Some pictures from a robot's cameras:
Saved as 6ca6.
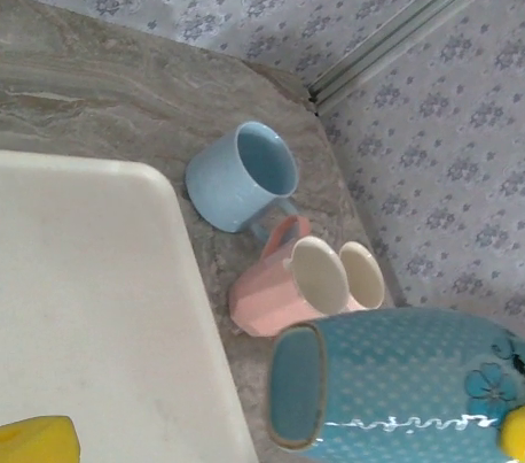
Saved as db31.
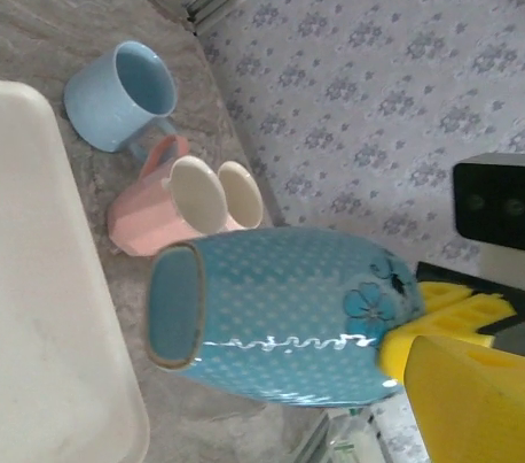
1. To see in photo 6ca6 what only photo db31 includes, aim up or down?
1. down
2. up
1
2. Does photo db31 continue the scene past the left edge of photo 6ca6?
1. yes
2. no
2
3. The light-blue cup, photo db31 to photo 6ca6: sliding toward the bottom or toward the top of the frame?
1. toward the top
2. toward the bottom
2
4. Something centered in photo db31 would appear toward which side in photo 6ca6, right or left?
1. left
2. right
2
